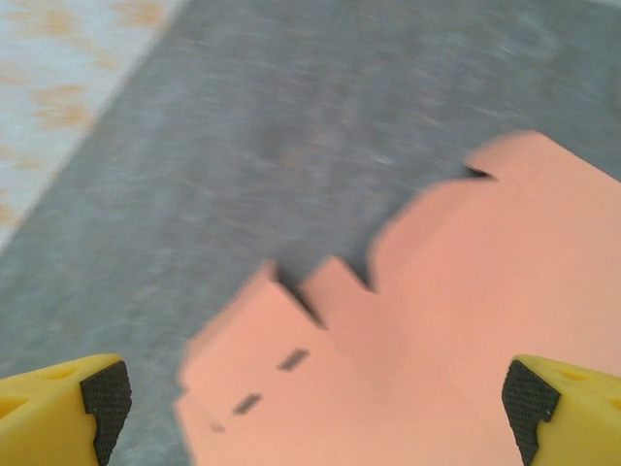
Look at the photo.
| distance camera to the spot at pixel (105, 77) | 0.428 metres |
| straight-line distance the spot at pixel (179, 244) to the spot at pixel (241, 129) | 0.119 metres |
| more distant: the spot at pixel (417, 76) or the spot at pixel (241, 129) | the spot at pixel (241, 129) |
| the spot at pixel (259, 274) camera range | 0.289 metres |
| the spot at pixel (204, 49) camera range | 0.405 metres |
